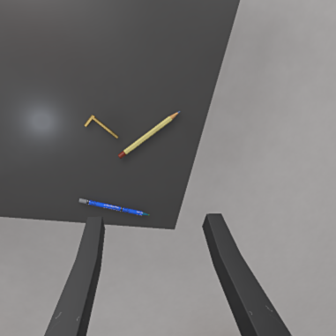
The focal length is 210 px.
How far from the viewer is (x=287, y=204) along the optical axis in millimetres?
1517

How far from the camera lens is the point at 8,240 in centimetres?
106.1

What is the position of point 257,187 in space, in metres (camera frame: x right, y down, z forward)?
(0.547, 0.125, 1.400)

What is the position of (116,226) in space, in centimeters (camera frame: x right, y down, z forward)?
(-32.3, 36.5, 122.5)

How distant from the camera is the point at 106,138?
355 millimetres

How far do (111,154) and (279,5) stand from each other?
3.864 ft

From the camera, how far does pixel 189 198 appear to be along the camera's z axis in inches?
50.84

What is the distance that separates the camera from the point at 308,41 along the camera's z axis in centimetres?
115.7

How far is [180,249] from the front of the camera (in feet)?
4.644

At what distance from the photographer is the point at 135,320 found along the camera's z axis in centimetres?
155.0

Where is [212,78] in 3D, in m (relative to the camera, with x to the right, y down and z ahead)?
(0.072, -0.154, 0.373)

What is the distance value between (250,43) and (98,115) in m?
1.032

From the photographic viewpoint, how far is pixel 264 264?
5.513 feet

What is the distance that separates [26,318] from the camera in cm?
128.1
